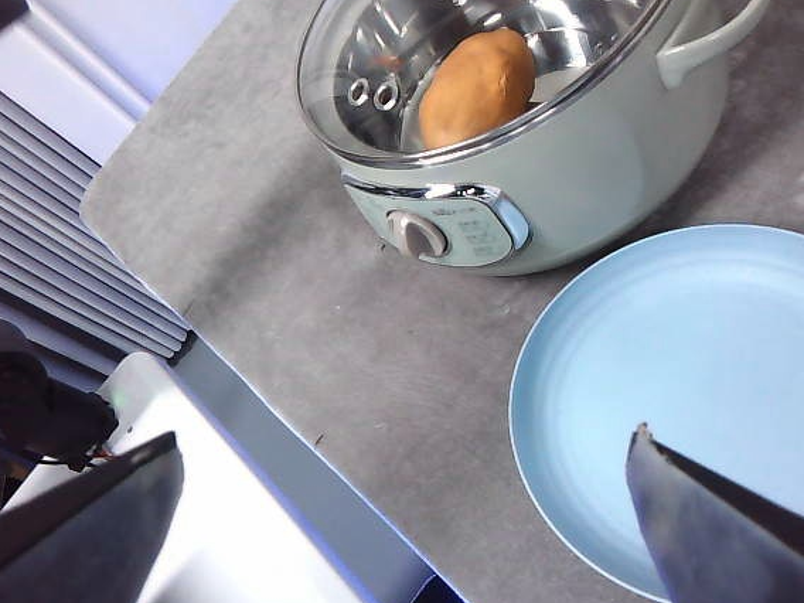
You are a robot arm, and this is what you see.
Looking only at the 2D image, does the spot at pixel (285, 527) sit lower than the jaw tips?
Yep.
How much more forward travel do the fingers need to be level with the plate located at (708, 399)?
Approx. 18 cm.
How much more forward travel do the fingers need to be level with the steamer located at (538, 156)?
Approx. 21 cm.
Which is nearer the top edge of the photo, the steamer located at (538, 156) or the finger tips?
The steamer located at (538, 156) is closer to the top edge than the finger tips.
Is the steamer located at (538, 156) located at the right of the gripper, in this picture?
Yep.
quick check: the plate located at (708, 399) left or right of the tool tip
Right, judging by the image.
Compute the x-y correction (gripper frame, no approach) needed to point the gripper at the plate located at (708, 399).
Move 16 cm to the right and 9 cm down.
